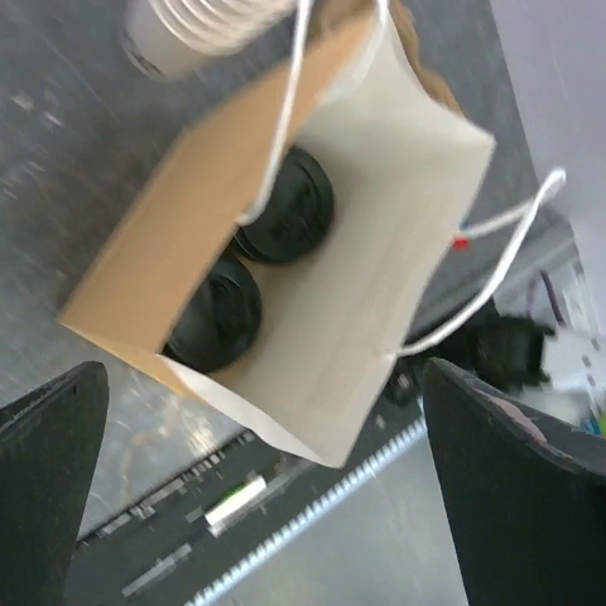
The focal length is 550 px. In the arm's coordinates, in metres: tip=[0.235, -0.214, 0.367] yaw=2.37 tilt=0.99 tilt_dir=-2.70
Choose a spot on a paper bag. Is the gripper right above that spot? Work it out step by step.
Paper bag: pixel (400, 152)
Where the gripper would land: (162, 353)
Error right in the picture ≈ 0.181 m
Error up in the picture ≈ 0.123 m
Picture right, in the arm's axes = (cos(yaw), sin(yaw)) = (cos(2.37), sin(2.37)) = (-0.717, 0.697)
Picture up, in the arm's axes = (-sin(yaw), cos(yaw)) = (-0.697, -0.717)
Move = error right × picture right + error up × picture up = 0.181 × (-0.717, 0.697) + 0.123 × (-0.697, -0.717) = (-0.216, 0.038) m
Target = tip + move = (0.235, -0.214) + (-0.216, 0.038) = (0.019, -0.176) m
Distance to move = √((-0.216)² + 0.038²) = 0.219 m
Lined up (within 0.02 m)? 0.219 ≥ 0.02, so no
